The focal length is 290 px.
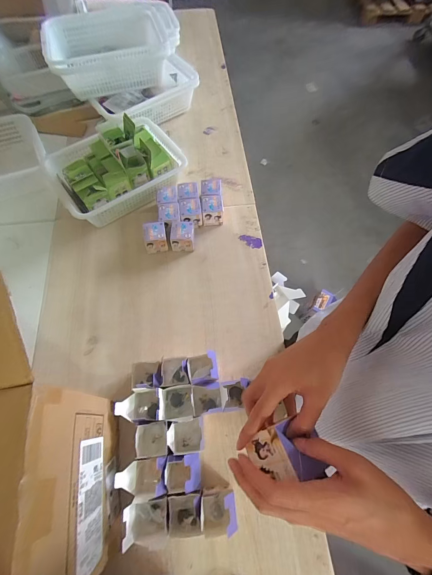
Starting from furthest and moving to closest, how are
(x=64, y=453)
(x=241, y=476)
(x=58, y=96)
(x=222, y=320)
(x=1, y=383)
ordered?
(x=58, y=96) → (x=222, y=320) → (x=64, y=453) → (x=1, y=383) → (x=241, y=476)

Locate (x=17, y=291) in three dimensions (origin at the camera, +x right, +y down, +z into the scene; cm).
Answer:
(-53.5, 1.1, 77.3)

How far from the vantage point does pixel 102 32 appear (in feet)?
3.151

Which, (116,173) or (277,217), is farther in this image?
(277,217)

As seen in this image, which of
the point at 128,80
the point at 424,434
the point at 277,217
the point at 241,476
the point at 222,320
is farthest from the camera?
the point at 277,217

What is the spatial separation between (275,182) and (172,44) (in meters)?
1.049

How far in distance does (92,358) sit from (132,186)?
47.8 cm

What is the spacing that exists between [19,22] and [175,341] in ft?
4.948

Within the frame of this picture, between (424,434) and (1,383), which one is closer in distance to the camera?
(424,434)

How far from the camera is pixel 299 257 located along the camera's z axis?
5.549 ft

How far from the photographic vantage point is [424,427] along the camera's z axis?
0.846ft

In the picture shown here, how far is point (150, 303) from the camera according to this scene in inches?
29.78

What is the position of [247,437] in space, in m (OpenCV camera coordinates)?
(0.034, 0.165, 0.317)

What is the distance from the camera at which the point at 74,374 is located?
2.204 ft

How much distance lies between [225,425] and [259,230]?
53.2 cm

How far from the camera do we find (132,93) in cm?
98.9

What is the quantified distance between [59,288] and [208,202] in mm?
468

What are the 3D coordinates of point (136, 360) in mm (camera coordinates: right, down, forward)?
(-188, 173, 681)

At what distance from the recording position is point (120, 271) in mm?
793

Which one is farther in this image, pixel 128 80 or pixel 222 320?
pixel 128 80

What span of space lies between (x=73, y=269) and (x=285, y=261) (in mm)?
1198

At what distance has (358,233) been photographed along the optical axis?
1.765 meters

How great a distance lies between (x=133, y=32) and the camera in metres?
0.974
